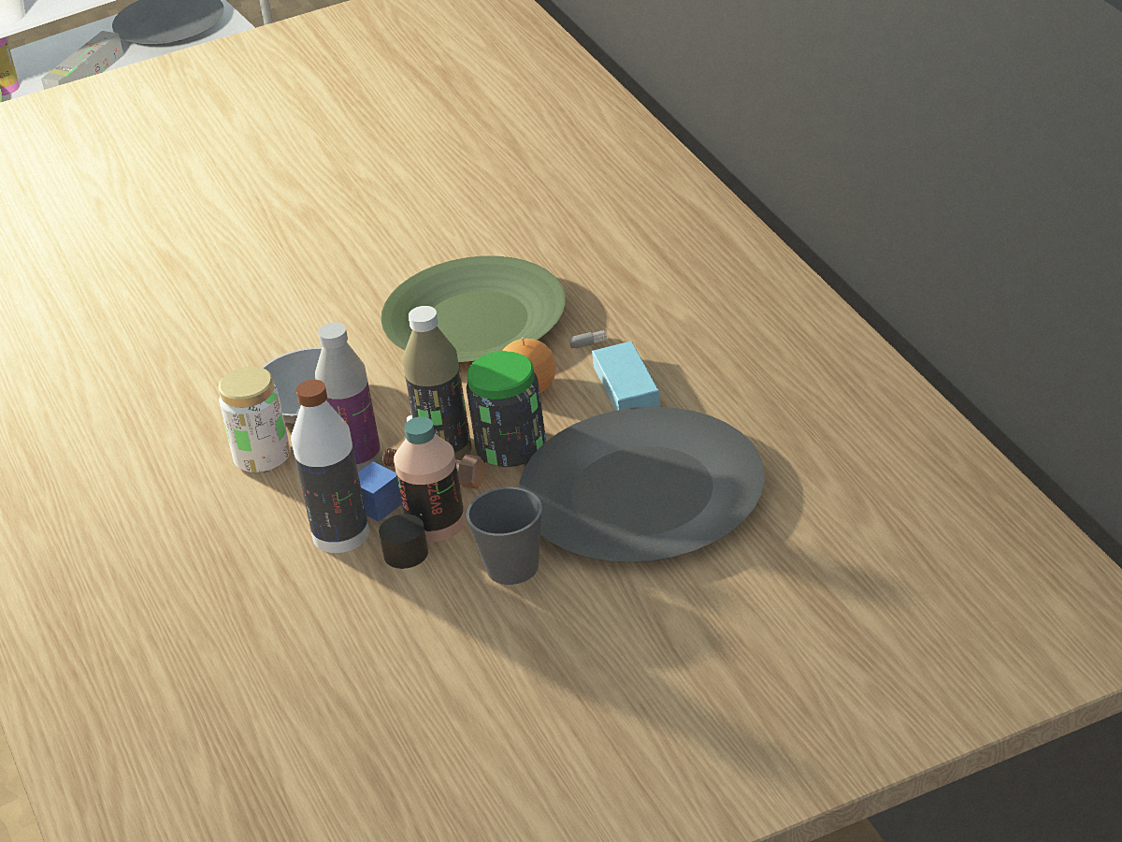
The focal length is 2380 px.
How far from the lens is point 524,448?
101.61 inches

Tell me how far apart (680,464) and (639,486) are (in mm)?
55

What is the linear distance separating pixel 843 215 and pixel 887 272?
10.3 centimetres

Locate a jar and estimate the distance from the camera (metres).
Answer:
[253, 419], 2.586 metres

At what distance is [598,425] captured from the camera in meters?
2.618

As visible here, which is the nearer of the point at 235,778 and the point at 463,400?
the point at 235,778

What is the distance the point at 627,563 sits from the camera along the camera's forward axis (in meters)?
2.449

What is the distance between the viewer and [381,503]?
2.538 metres

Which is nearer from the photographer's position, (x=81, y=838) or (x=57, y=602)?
(x=81, y=838)

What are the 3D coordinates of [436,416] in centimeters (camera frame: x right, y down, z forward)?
(-13.5, -0.5, 257.1)

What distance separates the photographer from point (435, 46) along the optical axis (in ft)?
11.138

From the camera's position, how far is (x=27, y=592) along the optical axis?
2.513 metres

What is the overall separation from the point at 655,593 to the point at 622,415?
11.20 inches

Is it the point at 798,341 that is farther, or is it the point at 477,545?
the point at 798,341

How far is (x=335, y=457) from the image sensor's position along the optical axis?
2.440 meters

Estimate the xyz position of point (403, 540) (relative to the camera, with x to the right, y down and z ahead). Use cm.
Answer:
(-16.3, 12.3, 246.2)

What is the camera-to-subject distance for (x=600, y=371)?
2693 mm

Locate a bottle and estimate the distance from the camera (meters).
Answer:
(328, 472), 2.447 meters

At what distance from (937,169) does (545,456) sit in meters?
0.519
